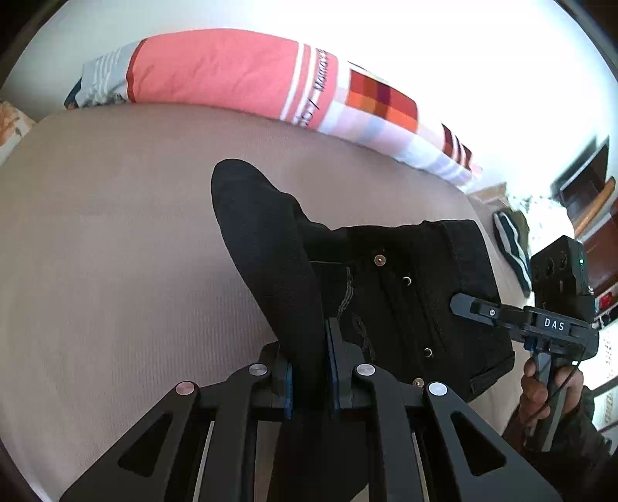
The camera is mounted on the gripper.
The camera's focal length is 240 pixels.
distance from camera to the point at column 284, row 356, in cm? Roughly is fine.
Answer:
I'd say 9 centimeters.
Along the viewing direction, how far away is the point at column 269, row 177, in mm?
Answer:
The point at column 269, row 177 sits about 298 millimeters away.
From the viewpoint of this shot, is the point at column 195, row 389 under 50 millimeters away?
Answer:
no
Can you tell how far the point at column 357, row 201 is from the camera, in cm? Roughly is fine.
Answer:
The camera is 35 centimeters from the point at column 357, row 201.
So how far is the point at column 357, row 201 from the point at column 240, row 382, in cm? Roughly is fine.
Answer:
About 32 centimeters, straight-line.
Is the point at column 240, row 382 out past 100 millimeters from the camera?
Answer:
no
